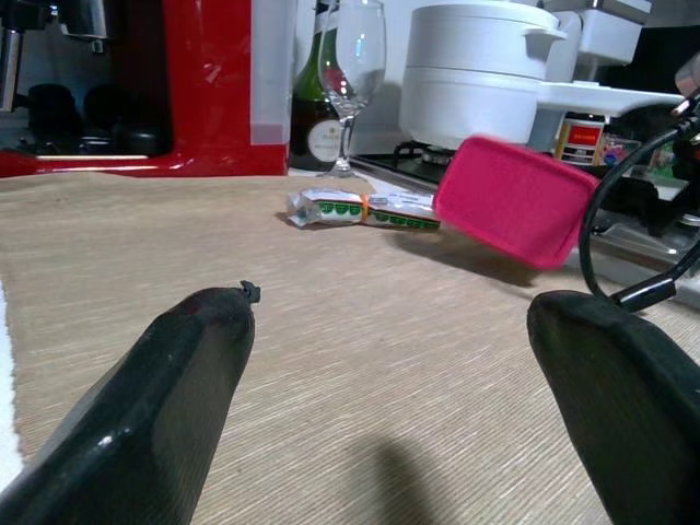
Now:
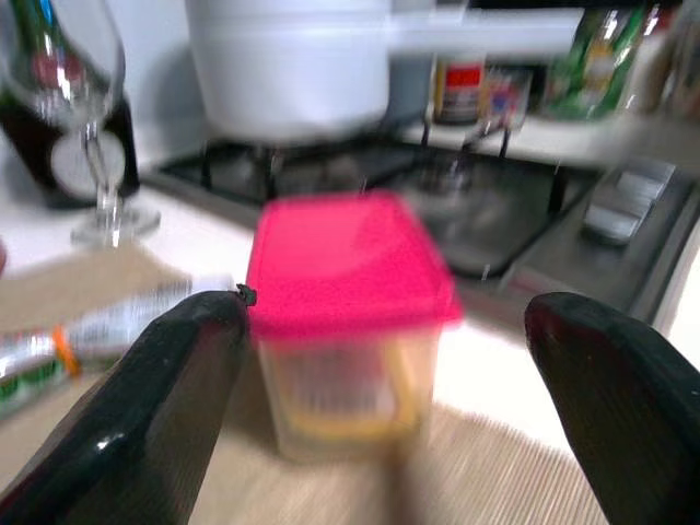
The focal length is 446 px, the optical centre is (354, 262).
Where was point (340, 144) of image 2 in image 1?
hidden
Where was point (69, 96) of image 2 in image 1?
[344, 94]
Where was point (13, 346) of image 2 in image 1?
[348, 195]
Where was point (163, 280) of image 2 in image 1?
hidden
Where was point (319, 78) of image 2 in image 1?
[490, 112]
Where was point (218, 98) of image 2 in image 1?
[416, 116]
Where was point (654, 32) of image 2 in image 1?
out of view
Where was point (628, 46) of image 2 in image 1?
out of view
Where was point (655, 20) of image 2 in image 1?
out of view
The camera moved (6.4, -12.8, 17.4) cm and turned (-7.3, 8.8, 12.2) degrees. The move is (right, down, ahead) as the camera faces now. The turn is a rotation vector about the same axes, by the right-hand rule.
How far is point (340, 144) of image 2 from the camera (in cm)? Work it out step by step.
Match in image 1: hidden, so can't triangulate
Depth: about 46.5 cm
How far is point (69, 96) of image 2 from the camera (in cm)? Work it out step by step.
Match in image 1: (344, 94)
Lens distortion: small
Corrected for the turn = (344, 94) rotated by (7.3, -8.8, -12.2) degrees = (228, 35)
Shift in x = 228 - 69 = 159 px
Pixels from centre = 228 - 354 = -126 px
Depth = (focal length * move right - pixels from centre * move ahead) / shift = (446 * 6.4 - (-126) * 17.4) / 159 = (2854.4 - (-2192.4)) / 159 = 5046.8 / 159 = 31.7 cm
